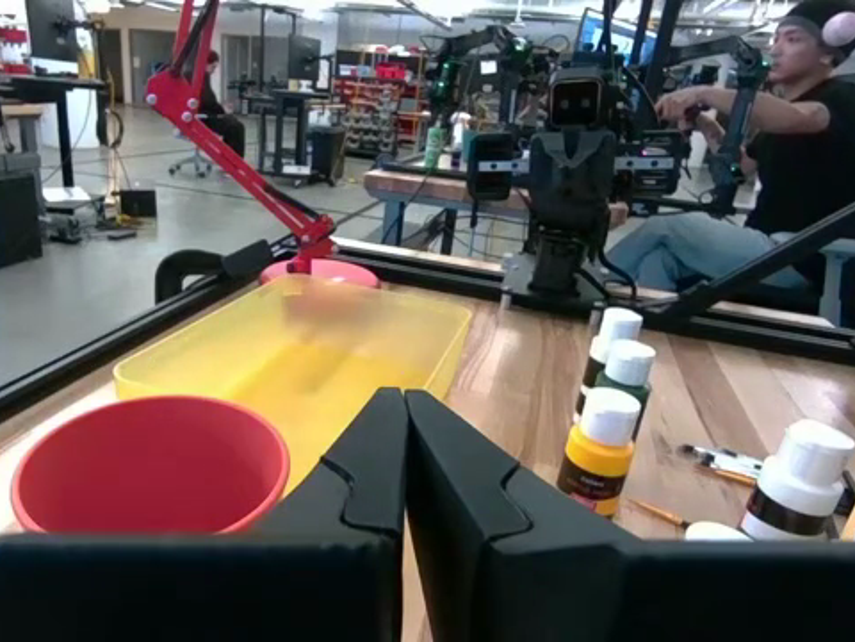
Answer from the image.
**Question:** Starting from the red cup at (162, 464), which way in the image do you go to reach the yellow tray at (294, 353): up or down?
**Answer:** Up

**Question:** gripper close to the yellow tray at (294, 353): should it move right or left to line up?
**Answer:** Left

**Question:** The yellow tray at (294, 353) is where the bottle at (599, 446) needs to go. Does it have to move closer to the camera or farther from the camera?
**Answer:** Farther

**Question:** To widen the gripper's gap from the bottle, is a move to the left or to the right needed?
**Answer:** Left

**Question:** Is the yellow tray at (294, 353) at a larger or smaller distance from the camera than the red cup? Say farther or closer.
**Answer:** Farther

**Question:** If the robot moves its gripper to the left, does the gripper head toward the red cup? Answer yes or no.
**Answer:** Yes

